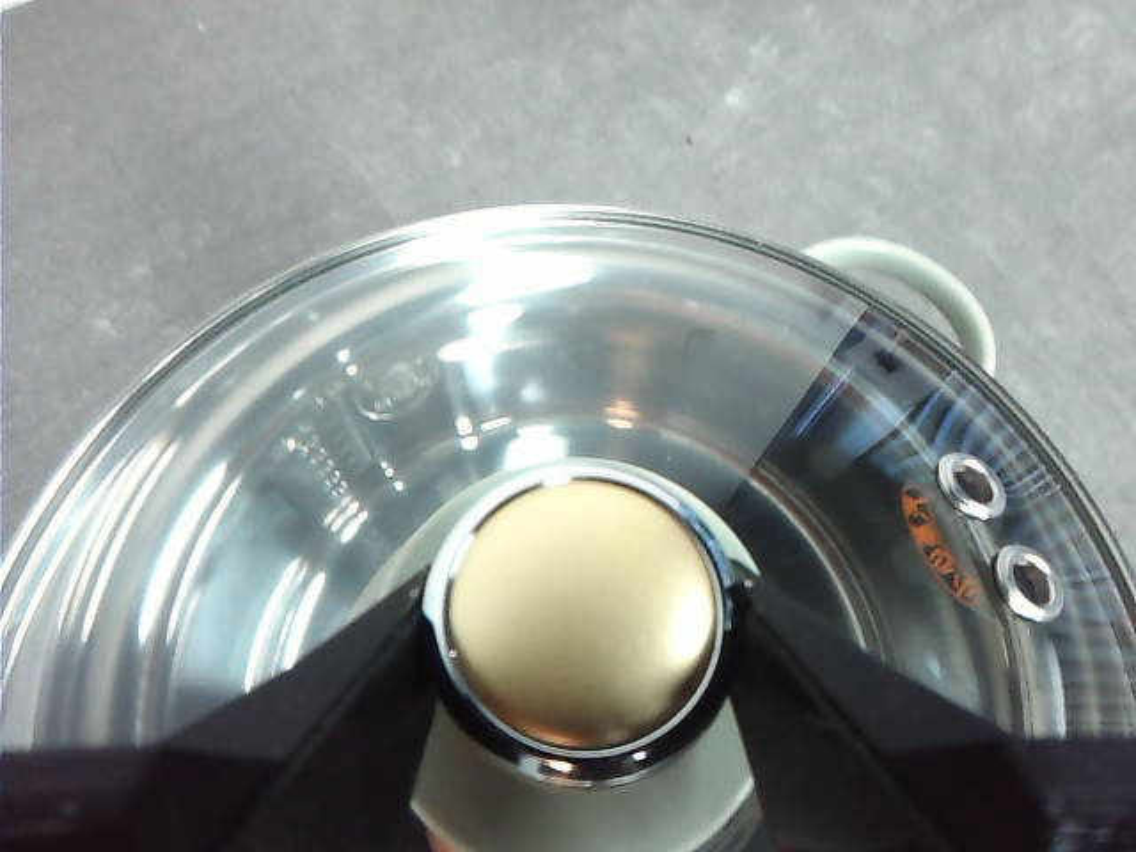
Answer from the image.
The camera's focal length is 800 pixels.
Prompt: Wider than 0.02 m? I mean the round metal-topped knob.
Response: yep

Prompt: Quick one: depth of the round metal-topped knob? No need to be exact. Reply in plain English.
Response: The depth at the round metal-topped knob is 0.10 m.

